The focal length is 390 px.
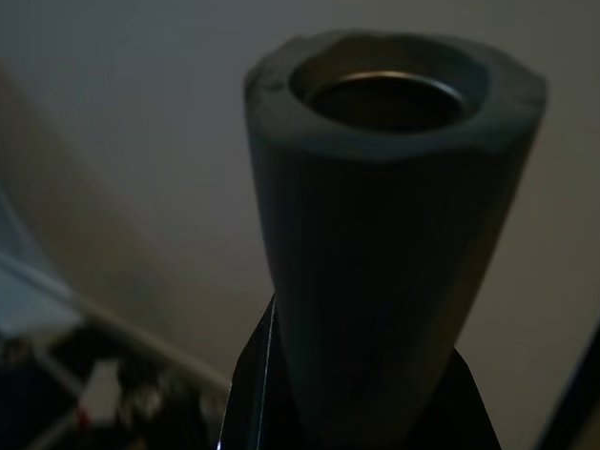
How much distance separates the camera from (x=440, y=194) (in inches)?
2.54

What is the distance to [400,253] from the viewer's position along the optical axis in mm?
55

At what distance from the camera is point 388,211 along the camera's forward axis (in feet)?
0.197

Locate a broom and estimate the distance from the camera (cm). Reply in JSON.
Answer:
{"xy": [388, 235], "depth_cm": 5.6}

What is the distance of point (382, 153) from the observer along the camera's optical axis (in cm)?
7.9

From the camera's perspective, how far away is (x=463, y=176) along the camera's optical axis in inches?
3.02

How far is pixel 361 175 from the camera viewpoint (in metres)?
0.073

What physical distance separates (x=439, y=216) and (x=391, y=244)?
14mm

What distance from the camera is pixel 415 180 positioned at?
6.6cm

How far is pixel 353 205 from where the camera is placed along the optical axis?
62 millimetres

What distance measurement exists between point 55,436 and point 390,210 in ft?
3.927

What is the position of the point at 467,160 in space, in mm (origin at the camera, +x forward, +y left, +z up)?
(81, -35, 13)

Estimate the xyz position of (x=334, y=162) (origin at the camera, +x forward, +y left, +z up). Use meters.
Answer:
(0.086, -0.008, 0.014)

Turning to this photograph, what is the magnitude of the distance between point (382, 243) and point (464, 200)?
0.094 feet

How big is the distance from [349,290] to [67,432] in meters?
1.181
